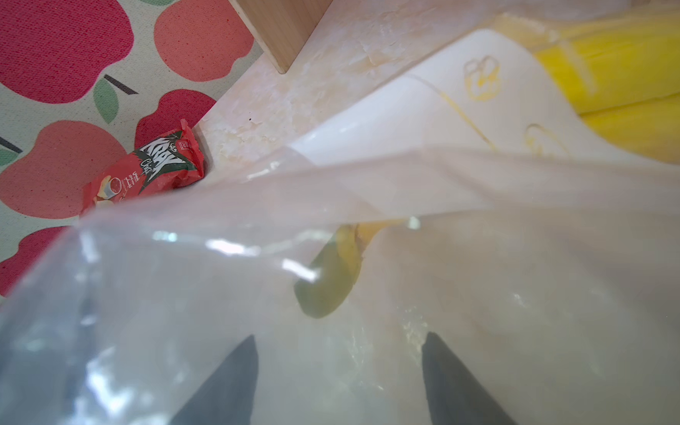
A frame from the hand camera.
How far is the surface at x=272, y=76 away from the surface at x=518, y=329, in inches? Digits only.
17.0

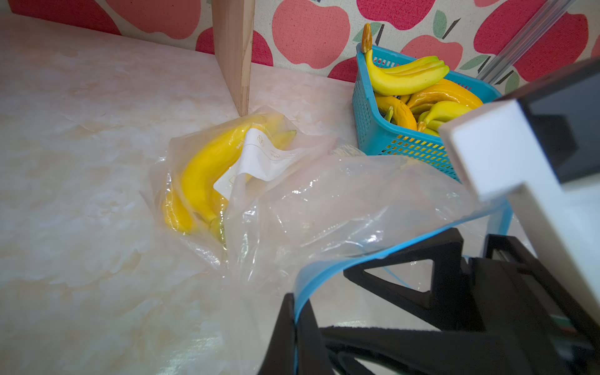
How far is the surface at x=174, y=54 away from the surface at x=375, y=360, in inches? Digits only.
22.2

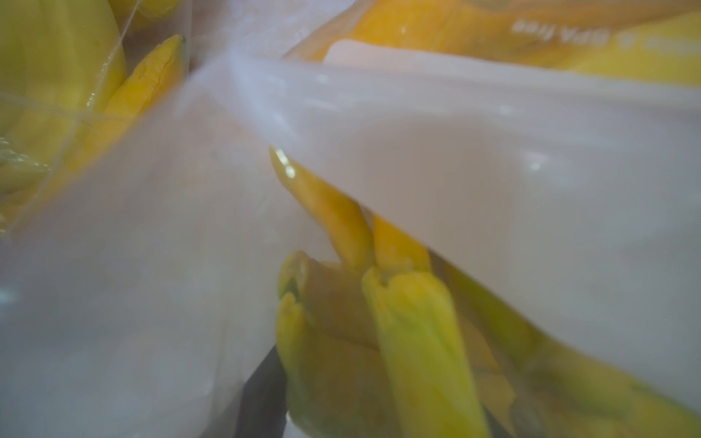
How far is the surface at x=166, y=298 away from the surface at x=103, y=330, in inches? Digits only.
1.8

